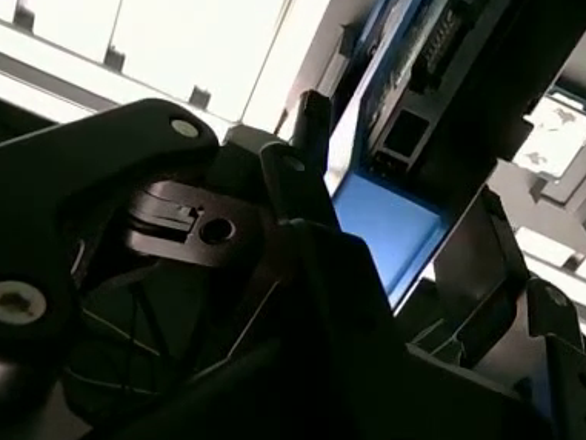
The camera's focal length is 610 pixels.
(1) Is it more than 0.1 meters from the camera to point column 276, row 350?
Solution: No
(2) What distance is point column 443, row 337 from the camera at? Tell me briefly.
Solution: 0.126 meters or so.
(3) Could you estimate how far point column 534, row 148 is from the camera? Answer in a sentence.
Solution: I'd estimate 0.246 meters.
(4) If I'm looking through this camera, how far away is point column 539, row 260? Tell me briefly.
Solution: 0.298 meters from the camera.
(5) Along the viewing direction, how far away is point column 477, row 170? Answer in a sentence.
Solution: The depth is 0.109 meters.
(6) Length of the straight line joining point column 443, row 337 and point column 276, row 350? Tell me briefly.
Solution: Somewhere around 0.056 meters.
(7) Find the distance between point column 476, row 88 and the camera. Tell me briefly.
Solution: 0.102 meters.
